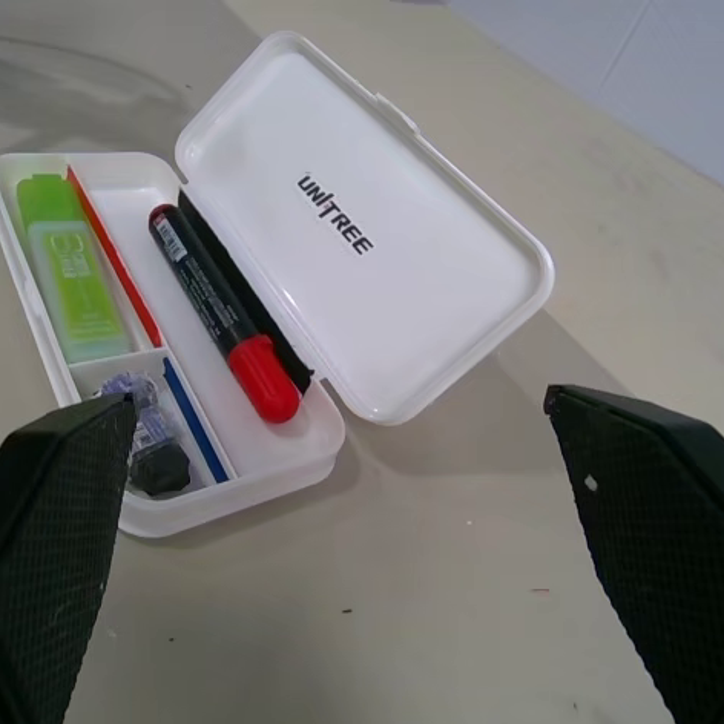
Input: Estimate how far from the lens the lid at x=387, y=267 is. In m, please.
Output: Approx. 0.24 m.
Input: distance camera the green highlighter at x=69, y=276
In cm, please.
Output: Approx. 23 cm.
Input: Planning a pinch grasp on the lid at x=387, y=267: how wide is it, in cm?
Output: Approx. 9 cm.
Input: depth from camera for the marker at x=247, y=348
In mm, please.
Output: Approx. 234 mm.
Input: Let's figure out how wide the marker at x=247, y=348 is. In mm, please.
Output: Approx. 17 mm.
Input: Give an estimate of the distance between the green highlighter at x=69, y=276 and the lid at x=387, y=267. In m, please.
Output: Approx. 0.12 m.
